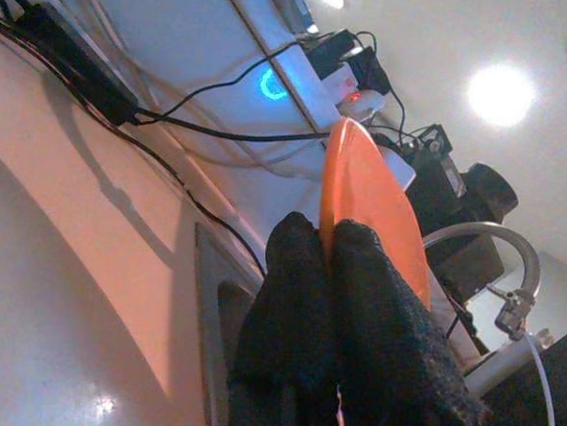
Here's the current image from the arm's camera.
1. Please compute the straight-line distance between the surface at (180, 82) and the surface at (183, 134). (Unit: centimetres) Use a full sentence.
The surface at (183, 134) lies at a distance from the surface at (180, 82) of about 7.0 centimetres.
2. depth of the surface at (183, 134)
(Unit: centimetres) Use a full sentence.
The z-distance from the camera to the surface at (183, 134) is 49.9 centimetres.
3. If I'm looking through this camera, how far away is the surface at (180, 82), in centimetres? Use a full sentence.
Measured from the camera, the surface at (180, 82) is 45.6 centimetres away.
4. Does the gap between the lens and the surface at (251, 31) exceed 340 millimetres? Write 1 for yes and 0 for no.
1
